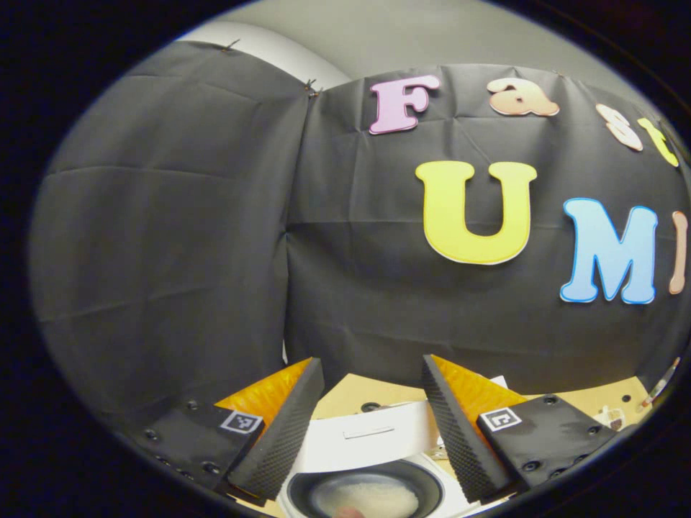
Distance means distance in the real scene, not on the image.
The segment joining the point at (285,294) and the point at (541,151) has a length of 105 cm.
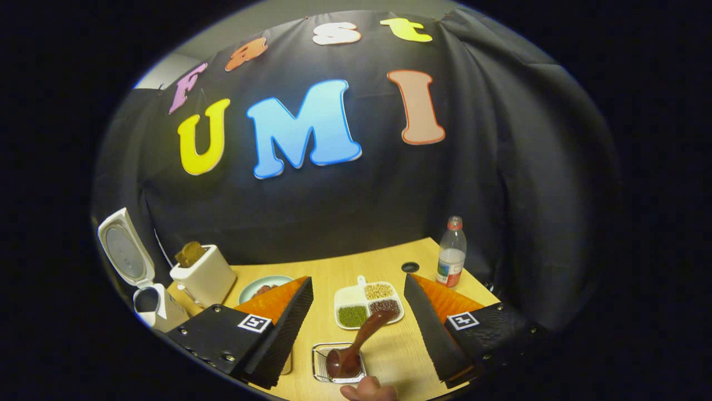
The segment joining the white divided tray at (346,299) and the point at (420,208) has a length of 37 cm.
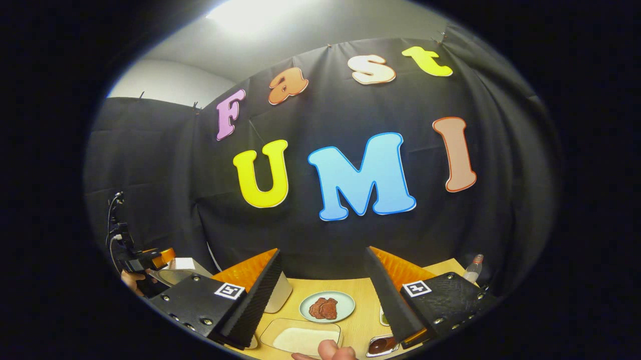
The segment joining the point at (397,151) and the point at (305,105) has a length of 42 cm.
